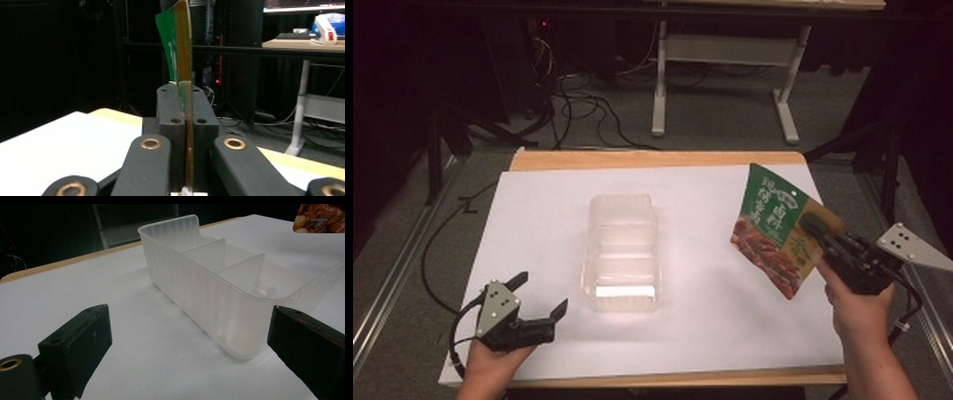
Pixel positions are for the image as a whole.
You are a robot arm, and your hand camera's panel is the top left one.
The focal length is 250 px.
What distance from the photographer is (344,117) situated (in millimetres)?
1501

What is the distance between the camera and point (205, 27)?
2.084m

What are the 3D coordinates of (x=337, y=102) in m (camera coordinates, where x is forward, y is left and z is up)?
(1.494, -0.950, -0.026)

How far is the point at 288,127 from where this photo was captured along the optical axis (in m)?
2.026

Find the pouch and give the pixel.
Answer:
(178,31)

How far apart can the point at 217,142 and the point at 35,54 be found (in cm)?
149.1

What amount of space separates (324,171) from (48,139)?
0.596 m

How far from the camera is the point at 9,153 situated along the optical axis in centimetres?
55.0

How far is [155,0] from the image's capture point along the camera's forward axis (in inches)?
56.79

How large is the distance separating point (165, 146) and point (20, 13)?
4.798ft

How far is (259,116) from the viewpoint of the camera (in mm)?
2080

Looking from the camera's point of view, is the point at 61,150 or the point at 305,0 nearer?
the point at 61,150

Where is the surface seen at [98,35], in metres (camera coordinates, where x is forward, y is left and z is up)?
(1.572, 0.473, 0.399)

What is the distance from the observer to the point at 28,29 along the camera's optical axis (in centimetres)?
126.8

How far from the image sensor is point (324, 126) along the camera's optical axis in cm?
186.3

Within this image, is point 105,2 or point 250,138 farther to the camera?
point 250,138

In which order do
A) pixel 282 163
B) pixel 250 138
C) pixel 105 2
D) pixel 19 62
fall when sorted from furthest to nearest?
1. pixel 250 138
2. pixel 105 2
3. pixel 19 62
4. pixel 282 163

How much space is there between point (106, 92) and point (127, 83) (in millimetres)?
157
